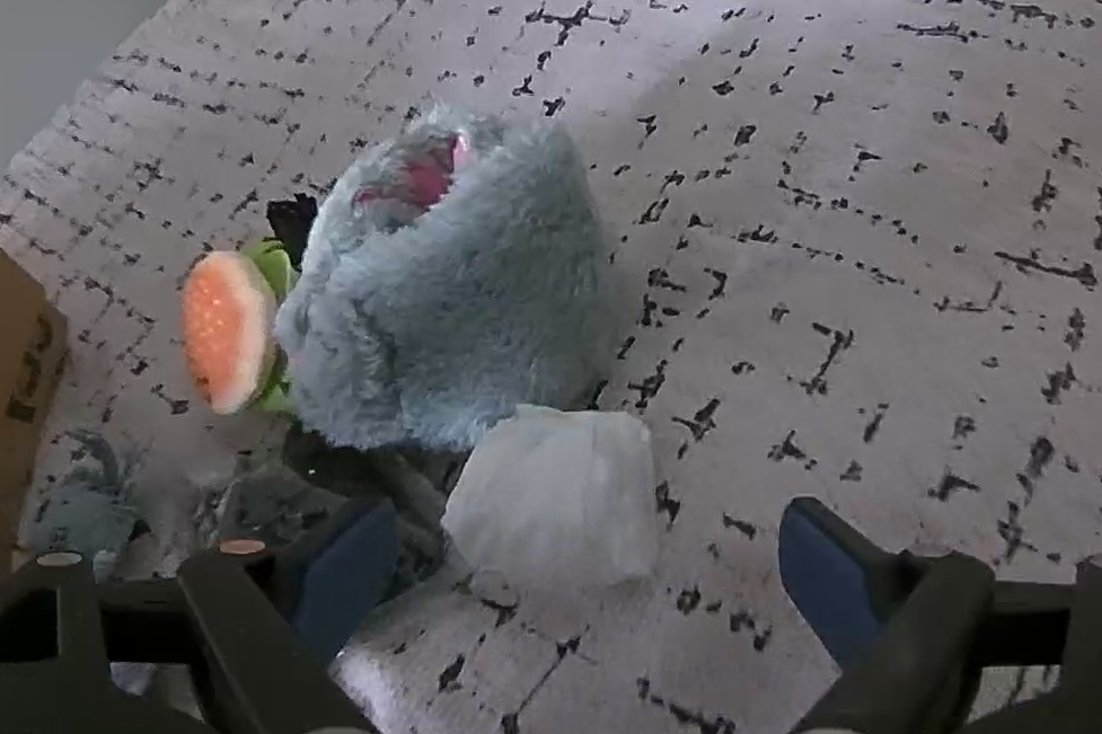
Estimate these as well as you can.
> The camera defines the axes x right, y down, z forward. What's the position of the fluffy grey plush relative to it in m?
(-0.039, 0.004, 0.198)
